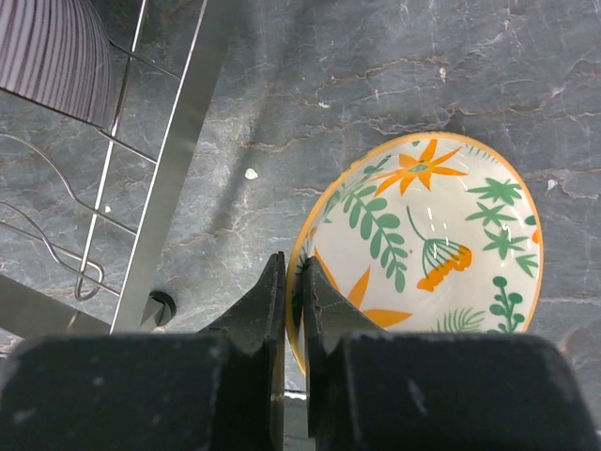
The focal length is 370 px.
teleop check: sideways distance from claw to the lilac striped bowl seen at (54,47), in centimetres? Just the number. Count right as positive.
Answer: -7.0
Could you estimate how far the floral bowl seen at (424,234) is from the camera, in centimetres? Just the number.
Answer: 16.5
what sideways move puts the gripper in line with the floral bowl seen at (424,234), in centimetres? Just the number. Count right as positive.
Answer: 5.8
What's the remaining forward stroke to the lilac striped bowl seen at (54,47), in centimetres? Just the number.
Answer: 2.6
